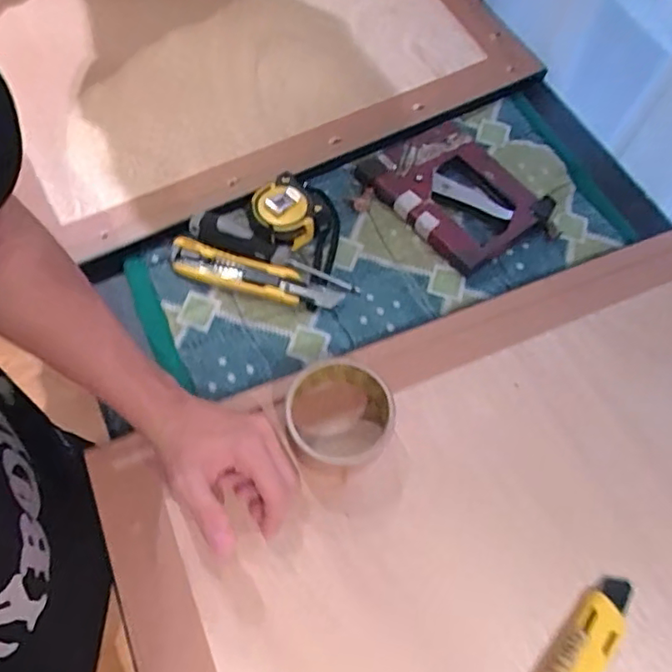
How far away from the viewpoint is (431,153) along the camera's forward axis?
2.065 ft

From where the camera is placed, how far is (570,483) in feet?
1.614

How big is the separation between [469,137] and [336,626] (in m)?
0.502

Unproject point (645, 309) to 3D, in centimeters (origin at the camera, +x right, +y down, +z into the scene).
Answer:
(29.0, -2.5, 56.4)

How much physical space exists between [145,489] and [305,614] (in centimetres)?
15.4

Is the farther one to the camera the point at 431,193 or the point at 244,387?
the point at 431,193

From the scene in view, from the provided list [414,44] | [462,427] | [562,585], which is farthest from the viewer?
[414,44]

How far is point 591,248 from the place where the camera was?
60.5 cm

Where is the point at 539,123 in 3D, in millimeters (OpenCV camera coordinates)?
(225, -234, 667)

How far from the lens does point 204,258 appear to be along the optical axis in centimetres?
57.3

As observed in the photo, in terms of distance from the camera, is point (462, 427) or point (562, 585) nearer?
point (562, 585)

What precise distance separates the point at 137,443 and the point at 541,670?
339 millimetres

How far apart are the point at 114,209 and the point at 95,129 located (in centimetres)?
10.4

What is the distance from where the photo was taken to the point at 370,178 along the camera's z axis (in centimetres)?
62.7

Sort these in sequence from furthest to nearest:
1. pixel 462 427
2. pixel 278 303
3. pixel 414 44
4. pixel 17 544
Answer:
pixel 414 44, pixel 278 303, pixel 462 427, pixel 17 544

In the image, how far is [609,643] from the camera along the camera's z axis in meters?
0.426

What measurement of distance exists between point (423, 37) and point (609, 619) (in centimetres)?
60.3

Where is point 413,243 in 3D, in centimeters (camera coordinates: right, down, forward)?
(7.8, -9.3, 60.1)

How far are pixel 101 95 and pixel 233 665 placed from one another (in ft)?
1.841

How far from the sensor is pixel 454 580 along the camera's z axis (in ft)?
1.514

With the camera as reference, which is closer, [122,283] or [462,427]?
[462,427]

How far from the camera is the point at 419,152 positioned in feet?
2.069

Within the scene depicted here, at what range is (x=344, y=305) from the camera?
0.565 metres
